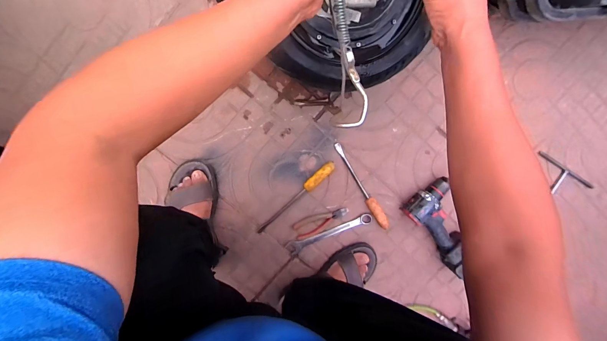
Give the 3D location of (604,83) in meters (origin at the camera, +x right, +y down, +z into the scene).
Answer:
(0.814, -0.235, 0.770)

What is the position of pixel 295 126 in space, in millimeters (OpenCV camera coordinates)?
(-20, -108, 701)

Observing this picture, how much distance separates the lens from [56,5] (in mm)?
627

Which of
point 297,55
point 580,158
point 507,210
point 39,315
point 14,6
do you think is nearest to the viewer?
point 39,315

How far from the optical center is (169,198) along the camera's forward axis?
664 mm

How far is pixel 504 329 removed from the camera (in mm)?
292

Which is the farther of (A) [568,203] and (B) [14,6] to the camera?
(A) [568,203]

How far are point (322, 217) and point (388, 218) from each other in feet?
0.591

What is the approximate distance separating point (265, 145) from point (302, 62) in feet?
0.863

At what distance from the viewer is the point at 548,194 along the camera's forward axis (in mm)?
304

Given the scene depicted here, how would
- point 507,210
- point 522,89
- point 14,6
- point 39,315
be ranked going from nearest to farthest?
point 39,315 < point 507,210 < point 14,6 < point 522,89

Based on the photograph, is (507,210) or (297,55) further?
(297,55)

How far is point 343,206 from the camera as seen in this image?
2.460 ft

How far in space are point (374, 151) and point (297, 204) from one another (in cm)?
24.3

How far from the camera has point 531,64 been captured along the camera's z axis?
28.81 inches

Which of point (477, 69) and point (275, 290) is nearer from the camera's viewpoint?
point (477, 69)

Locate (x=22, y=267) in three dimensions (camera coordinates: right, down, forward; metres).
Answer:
(-0.145, 0.050, 0.147)

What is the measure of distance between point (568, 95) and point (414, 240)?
0.566m

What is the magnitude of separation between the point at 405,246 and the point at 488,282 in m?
0.506

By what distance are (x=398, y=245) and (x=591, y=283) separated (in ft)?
2.269

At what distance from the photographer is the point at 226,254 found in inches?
29.42

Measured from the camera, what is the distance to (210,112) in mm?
675

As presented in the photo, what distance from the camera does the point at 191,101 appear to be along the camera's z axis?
0.884ft
